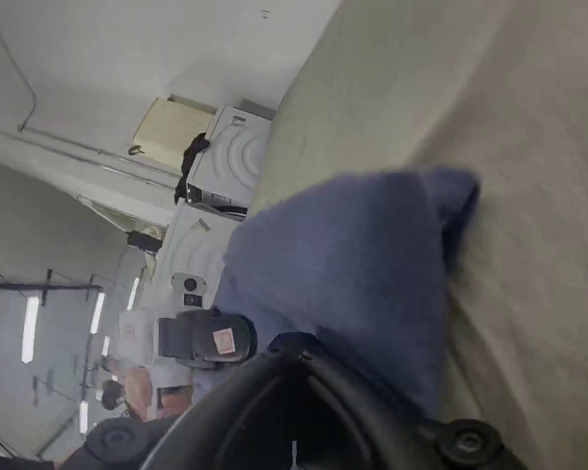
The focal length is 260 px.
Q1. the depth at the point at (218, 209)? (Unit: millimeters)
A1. It's roughly 1296 millimeters from the lens.

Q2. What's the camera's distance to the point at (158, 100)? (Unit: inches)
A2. Roughly 54.8 inches from the viewpoint.

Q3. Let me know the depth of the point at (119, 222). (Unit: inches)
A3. Depth: 100.2 inches.

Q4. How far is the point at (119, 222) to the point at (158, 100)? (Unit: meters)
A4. About 1.784 meters apart.

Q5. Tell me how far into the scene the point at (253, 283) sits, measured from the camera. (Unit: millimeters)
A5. That's 147 millimeters.

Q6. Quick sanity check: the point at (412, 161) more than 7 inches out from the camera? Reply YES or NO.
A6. NO.

